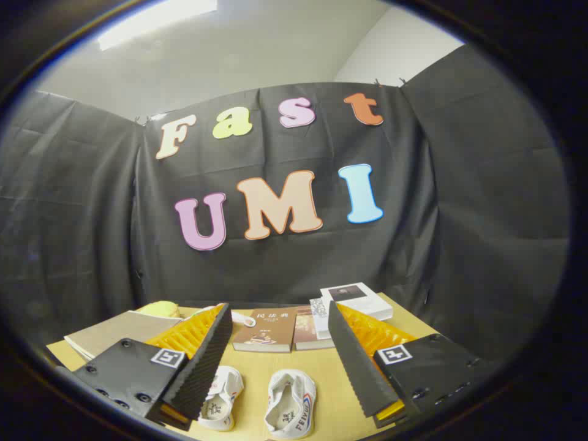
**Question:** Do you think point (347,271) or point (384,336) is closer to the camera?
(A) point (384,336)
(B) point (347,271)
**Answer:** A

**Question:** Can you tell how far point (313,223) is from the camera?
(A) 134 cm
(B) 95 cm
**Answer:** B

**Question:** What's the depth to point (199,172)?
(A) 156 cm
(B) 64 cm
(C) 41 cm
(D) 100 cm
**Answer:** D

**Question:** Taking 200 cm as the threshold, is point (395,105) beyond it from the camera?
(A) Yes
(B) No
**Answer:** B

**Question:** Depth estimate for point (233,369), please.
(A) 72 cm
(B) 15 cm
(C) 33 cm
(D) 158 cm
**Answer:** C

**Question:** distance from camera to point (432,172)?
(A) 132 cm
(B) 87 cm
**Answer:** B

